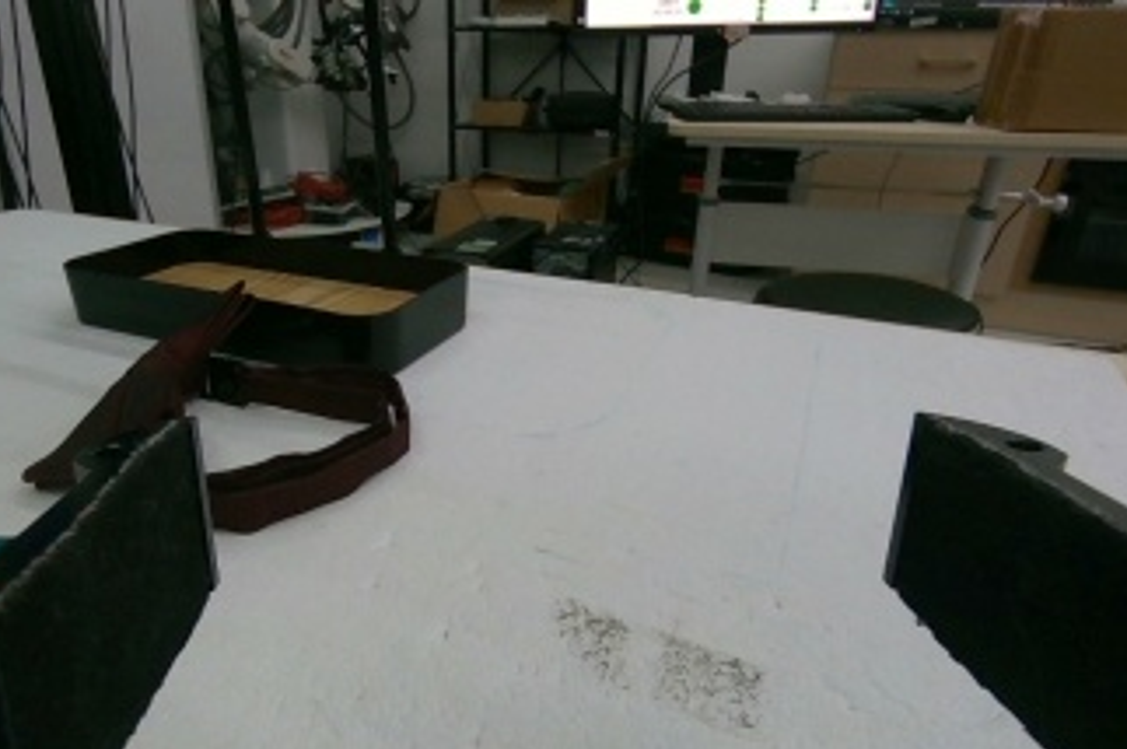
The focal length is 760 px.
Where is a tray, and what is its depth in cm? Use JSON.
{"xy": [348, 323], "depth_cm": 31.9}
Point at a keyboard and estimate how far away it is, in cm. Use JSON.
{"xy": [694, 110], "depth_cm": 146.3}
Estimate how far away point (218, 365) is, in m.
0.306
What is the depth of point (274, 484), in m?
0.231
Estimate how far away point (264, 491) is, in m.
0.228
